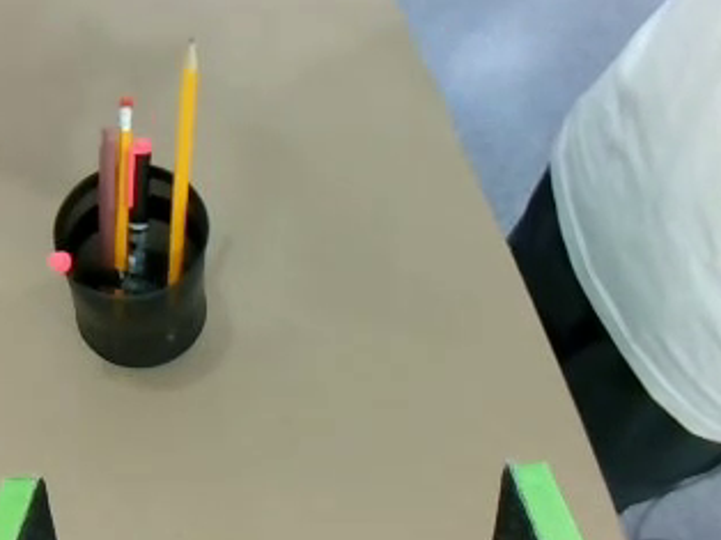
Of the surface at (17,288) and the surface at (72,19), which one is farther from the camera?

surface at (72,19)

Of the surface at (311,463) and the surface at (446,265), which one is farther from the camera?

surface at (446,265)

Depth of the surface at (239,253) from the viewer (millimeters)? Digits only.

542

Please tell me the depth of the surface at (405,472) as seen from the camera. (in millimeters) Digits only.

492

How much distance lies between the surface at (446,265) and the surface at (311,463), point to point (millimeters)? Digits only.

166

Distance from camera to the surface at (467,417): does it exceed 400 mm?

Yes

